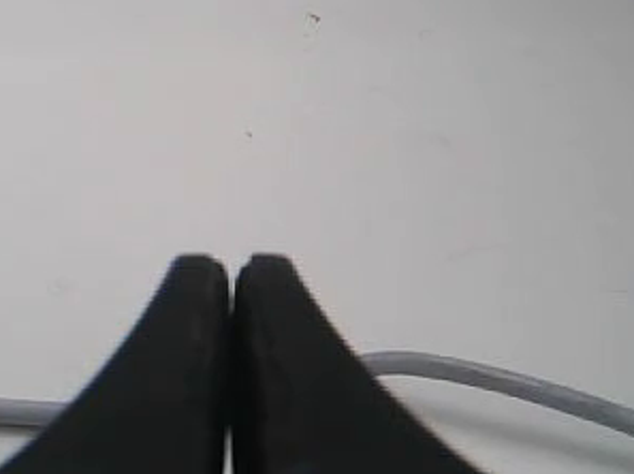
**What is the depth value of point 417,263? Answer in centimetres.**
Roughly 38.3 centimetres.

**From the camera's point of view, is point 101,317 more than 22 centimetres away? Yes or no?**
Yes.

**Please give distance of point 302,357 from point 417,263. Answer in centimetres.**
~29.1 centimetres

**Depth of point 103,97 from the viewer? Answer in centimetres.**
The camera is 44.5 centimetres from point 103,97.

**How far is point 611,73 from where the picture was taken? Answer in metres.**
It's roughly 0.477 metres from the lens.

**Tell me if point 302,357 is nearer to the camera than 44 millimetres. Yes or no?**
No.

